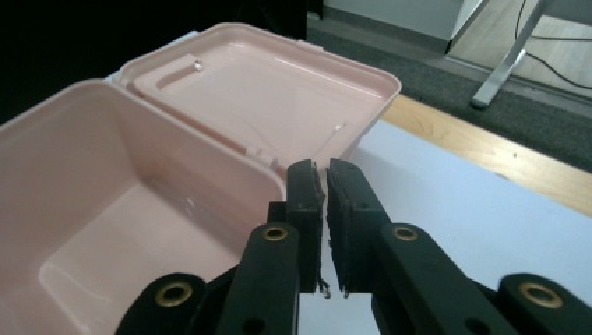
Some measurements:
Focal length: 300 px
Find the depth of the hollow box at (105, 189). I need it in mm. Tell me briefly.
The depth of the hollow box at (105, 189) is 307 millimeters.

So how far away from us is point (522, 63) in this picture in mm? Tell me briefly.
Point (522, 63) appears at a camera distance of 1429 millimeters.

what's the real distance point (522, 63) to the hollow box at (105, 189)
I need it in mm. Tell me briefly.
The actual distance between point (522, 63) and the hollow box at (105, 189) is close to 1773 millimeters.

